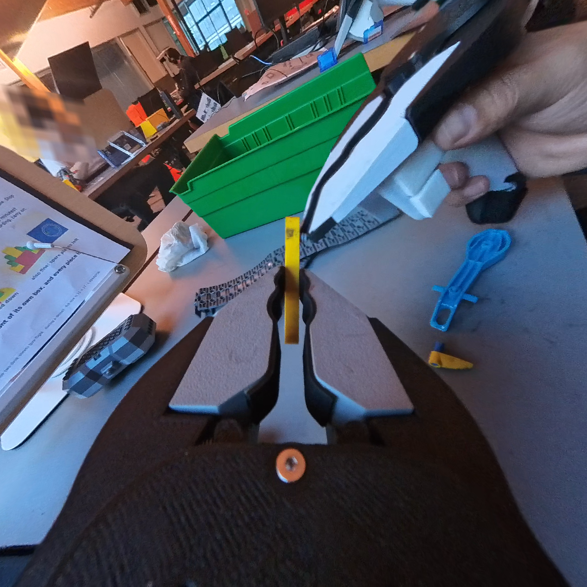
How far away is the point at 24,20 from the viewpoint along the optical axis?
13.155ft

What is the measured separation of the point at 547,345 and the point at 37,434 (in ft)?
1.67

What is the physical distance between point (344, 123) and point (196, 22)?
287.36 inches

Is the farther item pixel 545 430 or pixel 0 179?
pixel 0 179

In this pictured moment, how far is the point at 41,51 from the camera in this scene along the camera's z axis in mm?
4581

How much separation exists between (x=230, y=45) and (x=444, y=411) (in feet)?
17.95

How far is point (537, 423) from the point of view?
0.13 m

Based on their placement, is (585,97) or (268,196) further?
(268,196)

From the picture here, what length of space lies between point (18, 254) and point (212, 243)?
0.748 feet

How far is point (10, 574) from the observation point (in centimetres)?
15.2

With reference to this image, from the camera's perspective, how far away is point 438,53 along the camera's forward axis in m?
0.12

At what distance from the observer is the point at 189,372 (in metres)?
0.07

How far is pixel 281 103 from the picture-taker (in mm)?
419

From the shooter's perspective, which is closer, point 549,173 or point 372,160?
point 372,160

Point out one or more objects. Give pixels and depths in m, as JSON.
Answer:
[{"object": "table", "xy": [524, 317], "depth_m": 0.157}]

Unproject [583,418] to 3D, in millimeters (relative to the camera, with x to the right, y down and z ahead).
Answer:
(142, 61, 121)

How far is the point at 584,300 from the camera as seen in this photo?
0.491ft

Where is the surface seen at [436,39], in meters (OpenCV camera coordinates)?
(0.070, -0.124, 0.120)
